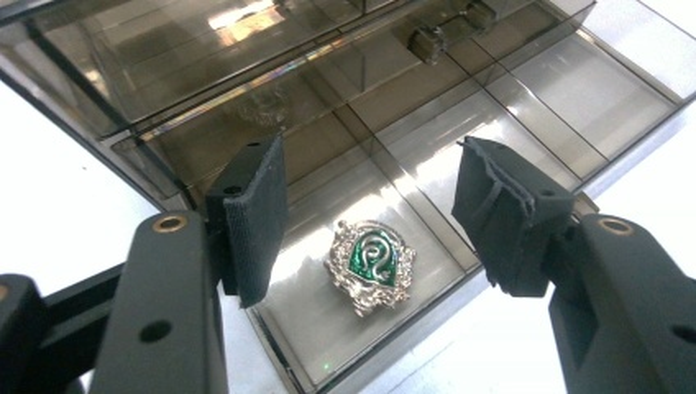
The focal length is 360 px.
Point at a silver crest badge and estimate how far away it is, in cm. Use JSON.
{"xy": [368, 265], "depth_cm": 14.1}
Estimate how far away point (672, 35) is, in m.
0.199
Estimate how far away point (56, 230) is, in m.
0.150
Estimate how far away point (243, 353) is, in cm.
13.1
